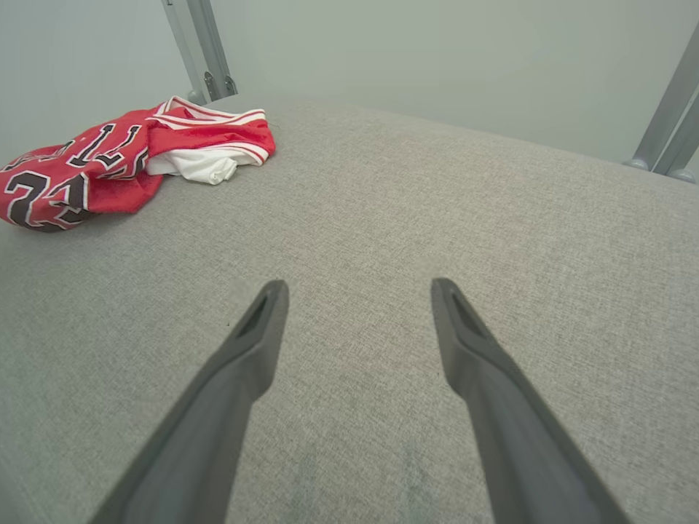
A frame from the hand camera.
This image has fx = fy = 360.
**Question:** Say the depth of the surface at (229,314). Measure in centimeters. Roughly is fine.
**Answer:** 24 cm

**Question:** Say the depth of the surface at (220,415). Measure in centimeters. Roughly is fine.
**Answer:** 7 cm

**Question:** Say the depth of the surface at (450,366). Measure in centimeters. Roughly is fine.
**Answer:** 9 cm

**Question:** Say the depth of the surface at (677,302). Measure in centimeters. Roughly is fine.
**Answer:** 21 cm

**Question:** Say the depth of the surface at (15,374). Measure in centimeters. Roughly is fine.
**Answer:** 24 cm

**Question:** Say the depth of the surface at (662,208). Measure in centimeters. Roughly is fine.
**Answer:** 28 cm

